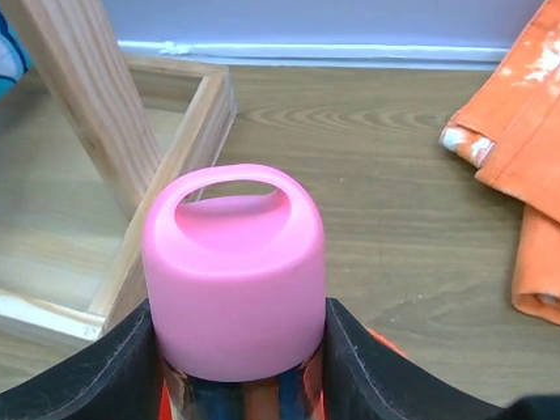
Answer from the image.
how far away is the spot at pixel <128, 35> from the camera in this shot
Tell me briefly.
About 20.8 inches from the camera.

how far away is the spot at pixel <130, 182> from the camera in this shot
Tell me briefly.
About 13.0 inches from the camera.

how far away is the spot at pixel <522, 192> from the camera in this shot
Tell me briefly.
About 13.9 inches from the camera.

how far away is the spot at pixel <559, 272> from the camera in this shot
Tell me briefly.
About 12.7 inches from the camera.

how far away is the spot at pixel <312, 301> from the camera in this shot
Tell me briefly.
About 4.6 inches from the camera.

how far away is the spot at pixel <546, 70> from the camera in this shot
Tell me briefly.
About 16.2 inches from the camera.

